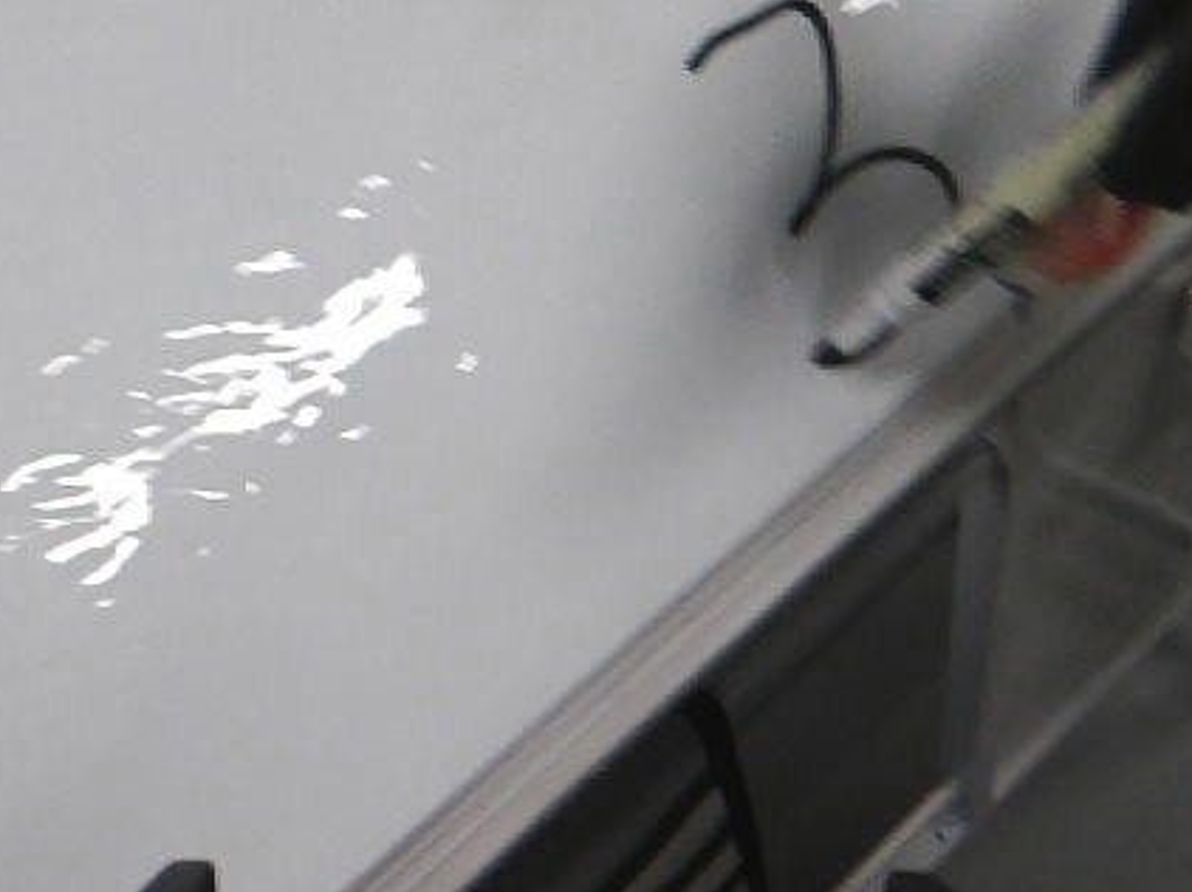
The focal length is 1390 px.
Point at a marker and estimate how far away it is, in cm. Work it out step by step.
Pixel: (1049, 173)
Endpoints: (830, 365), (1134, 103)
Span in the image = √((1134 - 830)² + (365 - 103)²) = 401 px
True span ≈ 9.0 cm
Depth = focal length · true span / span in the image = 1390 · 9.0 / 401 = 31.2 cm
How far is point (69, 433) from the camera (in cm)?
26.6
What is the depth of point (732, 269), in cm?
32.4
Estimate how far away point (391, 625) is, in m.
0.30
